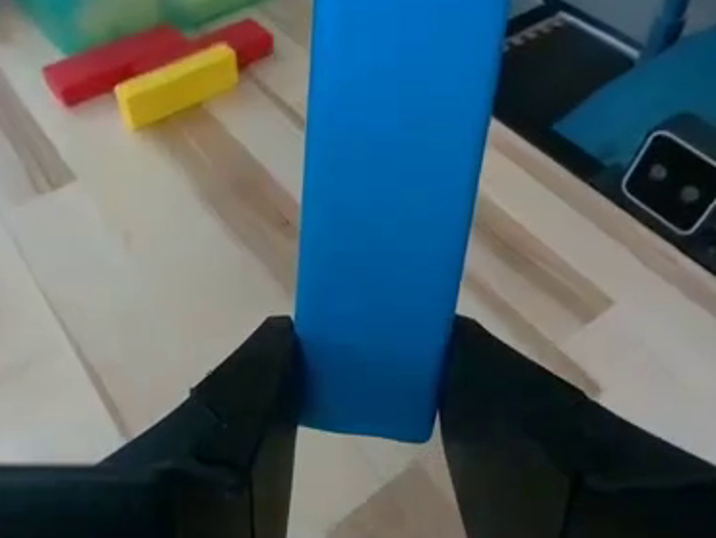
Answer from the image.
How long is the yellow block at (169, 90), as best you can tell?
Roughly 76 millimeters.

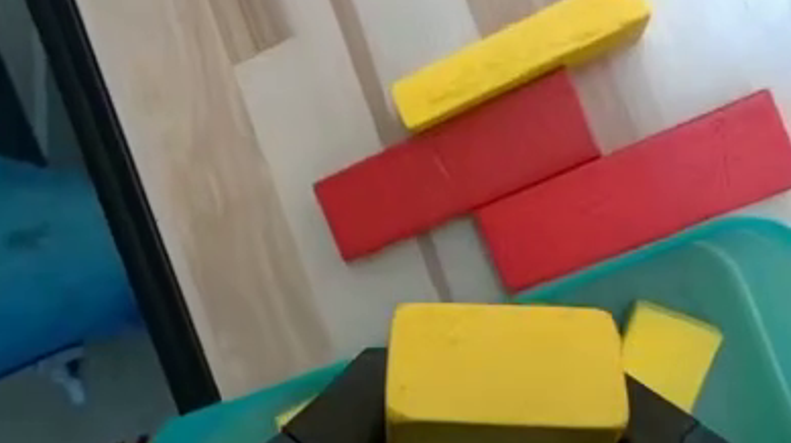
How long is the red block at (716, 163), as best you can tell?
Roughly 88 millimeters.

